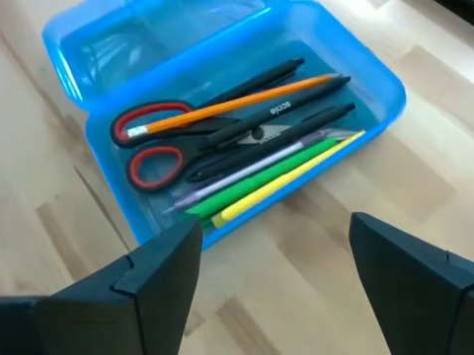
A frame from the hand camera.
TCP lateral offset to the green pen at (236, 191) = 23 mm to the left.
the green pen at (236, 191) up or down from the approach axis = Down.
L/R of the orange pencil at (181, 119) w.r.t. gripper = Left.
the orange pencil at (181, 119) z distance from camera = 246 mm.
